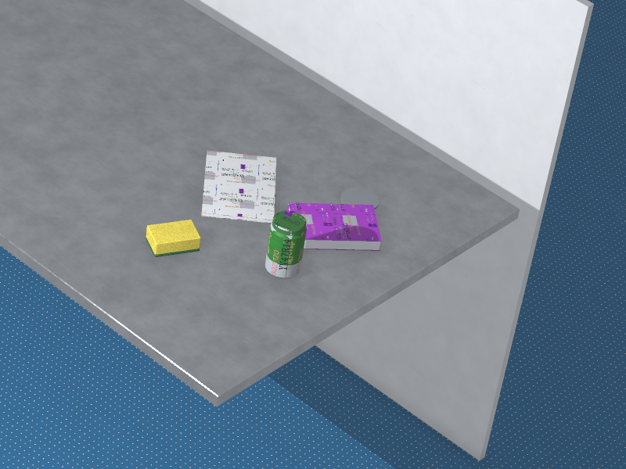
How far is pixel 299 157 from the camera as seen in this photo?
4708 millimetres

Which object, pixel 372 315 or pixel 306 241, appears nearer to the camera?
pixel 306 241

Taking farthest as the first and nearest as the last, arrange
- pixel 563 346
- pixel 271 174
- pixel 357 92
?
pixel 563 346 → pixel 357 92 → pixel 271 174

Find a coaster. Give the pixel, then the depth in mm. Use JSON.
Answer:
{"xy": [359, 197], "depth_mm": 4611}

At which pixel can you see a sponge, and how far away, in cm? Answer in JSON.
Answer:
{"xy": [173, 238], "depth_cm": 436.5}

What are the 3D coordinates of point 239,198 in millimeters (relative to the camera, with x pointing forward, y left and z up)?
(4545, 159, 77)

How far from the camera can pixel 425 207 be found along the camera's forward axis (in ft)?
15.153

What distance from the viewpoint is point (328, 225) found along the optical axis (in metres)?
4.481

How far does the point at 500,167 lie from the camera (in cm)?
474.9

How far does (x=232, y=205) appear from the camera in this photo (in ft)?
14.835

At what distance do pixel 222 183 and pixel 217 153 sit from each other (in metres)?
0.109

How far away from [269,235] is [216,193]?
269 mm

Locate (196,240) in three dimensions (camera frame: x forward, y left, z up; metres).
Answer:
(4.378, 0.243, -0.012)

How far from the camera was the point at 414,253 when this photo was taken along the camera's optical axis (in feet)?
14.712

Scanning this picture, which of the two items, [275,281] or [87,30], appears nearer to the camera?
[275,281]

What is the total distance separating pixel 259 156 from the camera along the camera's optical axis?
15.341 feet

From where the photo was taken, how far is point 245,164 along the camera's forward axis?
4.646 metres

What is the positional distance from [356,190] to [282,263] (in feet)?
1.223

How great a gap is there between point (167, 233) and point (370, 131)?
26.30 inches
